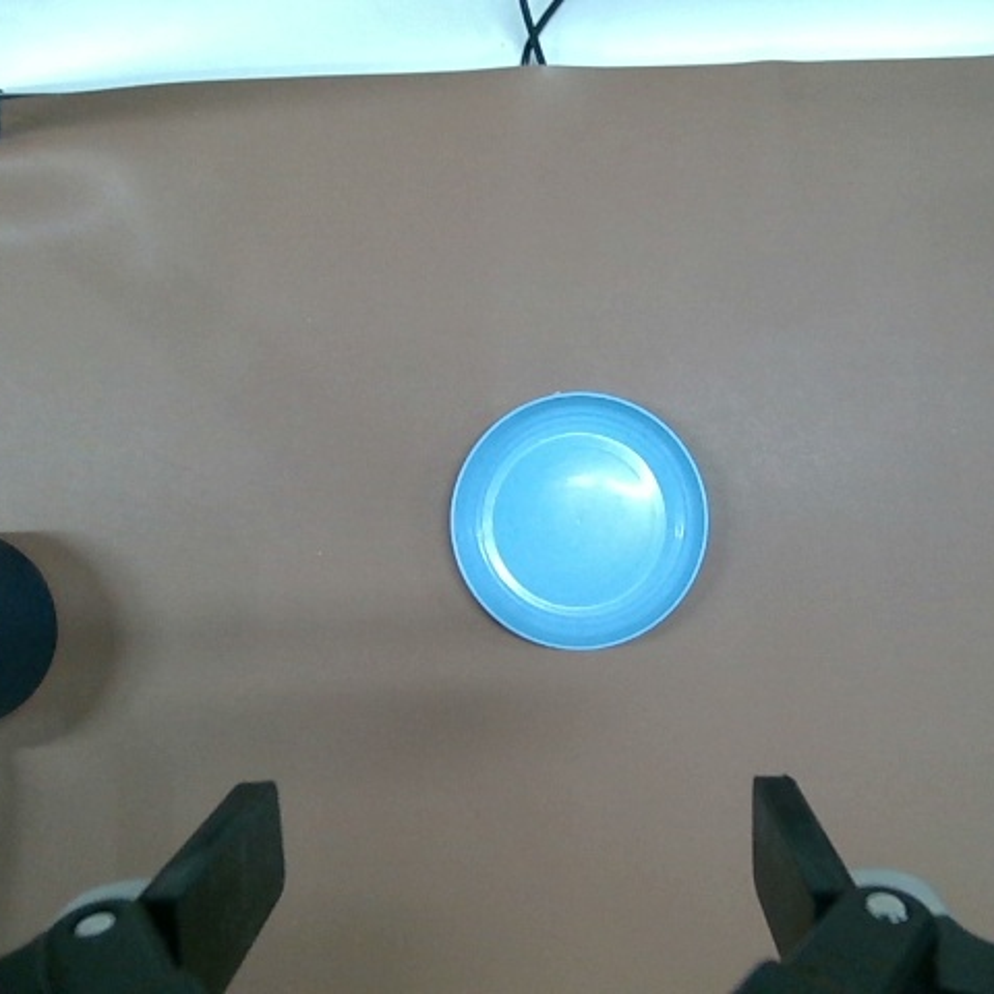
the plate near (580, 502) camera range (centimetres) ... 63.3
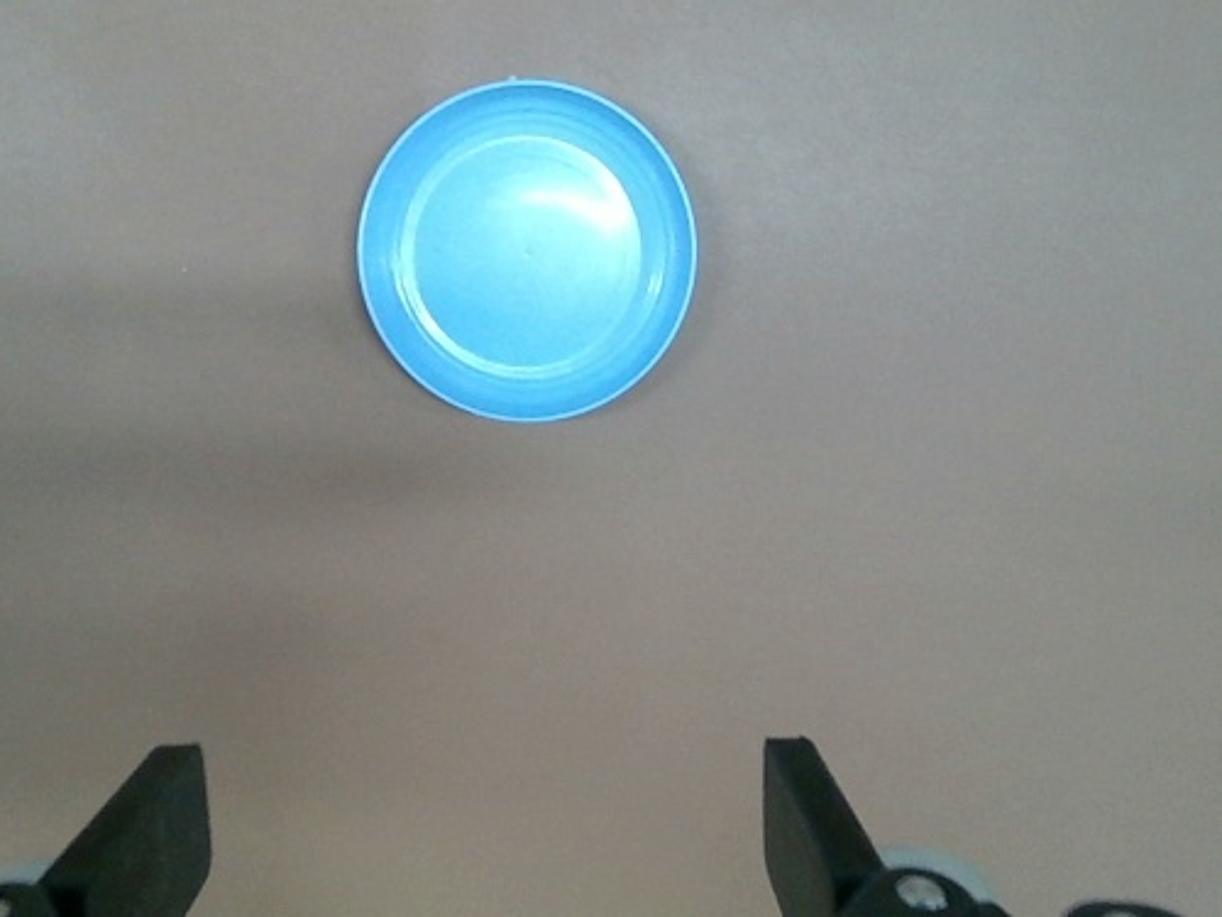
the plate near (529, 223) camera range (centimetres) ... 56.5
